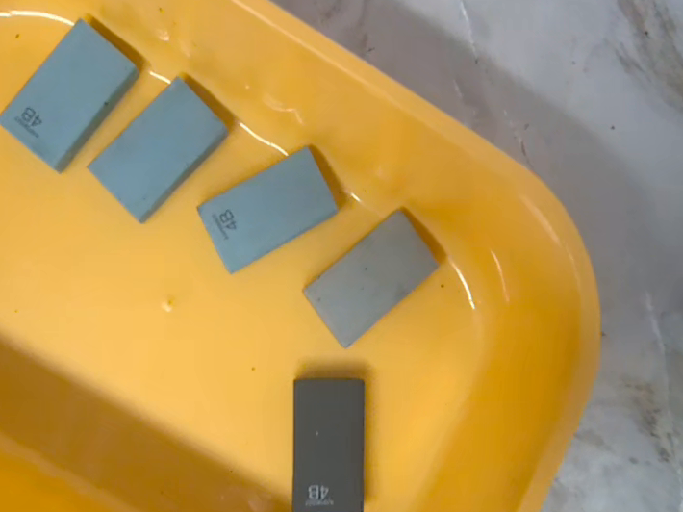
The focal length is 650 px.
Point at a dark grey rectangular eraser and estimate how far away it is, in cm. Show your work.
Pixel: (332, 399)
Edges: (294, 447), (365, 448)
Size in the image = √((365 - 294)² + (448 - 447)²) = 71 px
Actual size ≈ 2.5 cm
Depth = focal length · actual size / size in the image = 650 · 2.5 / 71 = 22.9 cm
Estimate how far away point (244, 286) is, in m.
0.23
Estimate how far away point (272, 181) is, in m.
0.23
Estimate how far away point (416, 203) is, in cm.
23.1
